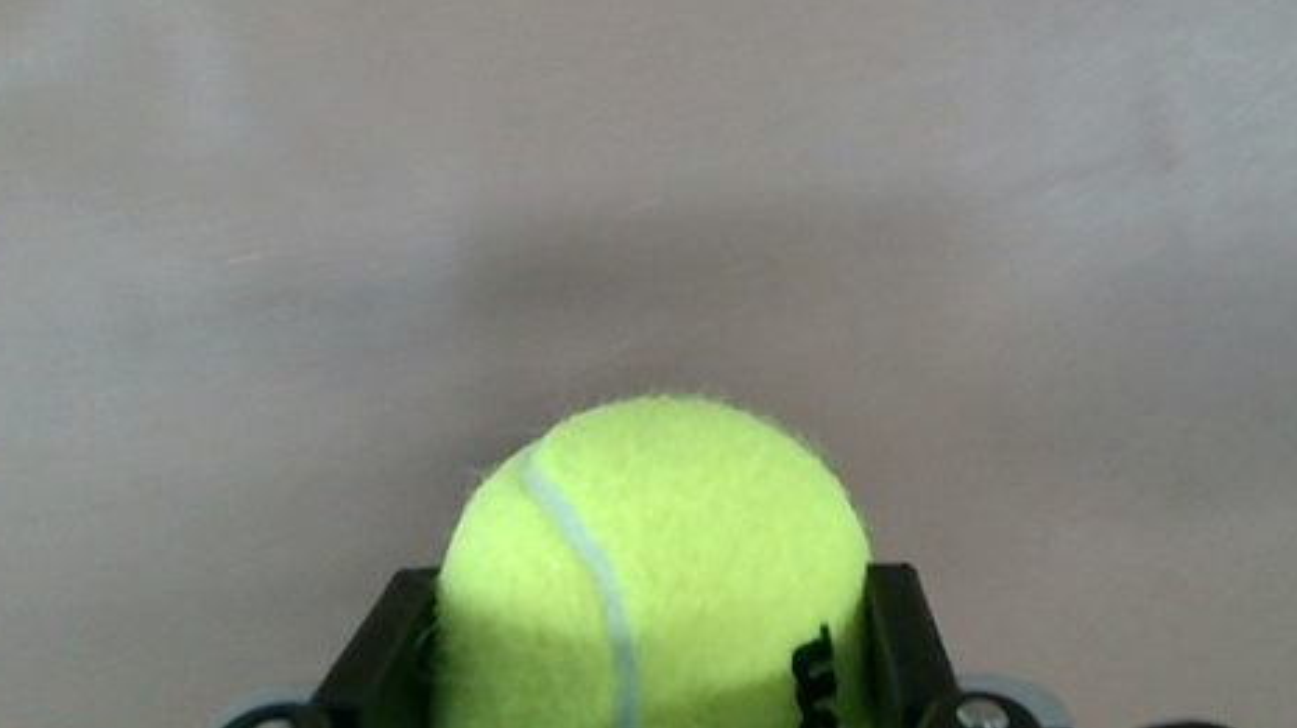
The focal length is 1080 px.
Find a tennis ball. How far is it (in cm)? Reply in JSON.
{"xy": [654, 673], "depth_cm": 12.6}
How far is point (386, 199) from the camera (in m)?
0.33
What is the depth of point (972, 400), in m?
0.30
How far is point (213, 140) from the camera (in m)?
0.33
